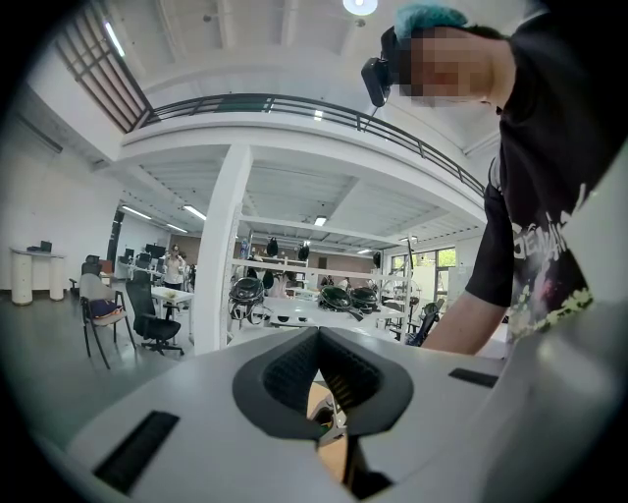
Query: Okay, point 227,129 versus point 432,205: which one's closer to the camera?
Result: point 227,129
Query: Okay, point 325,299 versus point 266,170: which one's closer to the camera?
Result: point 325,299
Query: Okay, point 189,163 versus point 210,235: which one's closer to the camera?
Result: point 210,235
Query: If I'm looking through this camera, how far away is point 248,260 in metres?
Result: about 1.28 metres
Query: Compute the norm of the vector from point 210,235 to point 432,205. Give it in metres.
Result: about 3.59 metres
